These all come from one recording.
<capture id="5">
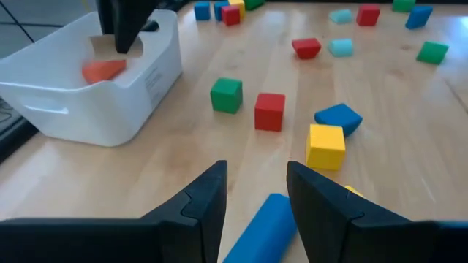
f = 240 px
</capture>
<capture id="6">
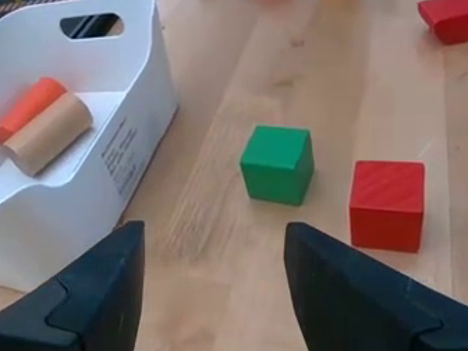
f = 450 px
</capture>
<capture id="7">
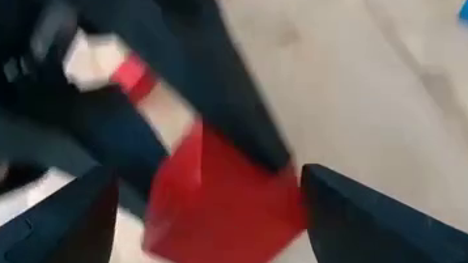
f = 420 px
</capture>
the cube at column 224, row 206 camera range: 9.8 centimetres
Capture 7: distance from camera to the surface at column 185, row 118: 32.7 centimetres
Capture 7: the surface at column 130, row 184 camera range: 12.2 centimetres
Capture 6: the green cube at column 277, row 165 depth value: 23.4 centimetres
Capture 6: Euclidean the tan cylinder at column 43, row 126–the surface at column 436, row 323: 28.9 centimetres
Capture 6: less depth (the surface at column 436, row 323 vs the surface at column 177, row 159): the surface at column 436, row 323
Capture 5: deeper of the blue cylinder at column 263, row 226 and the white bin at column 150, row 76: the white bin
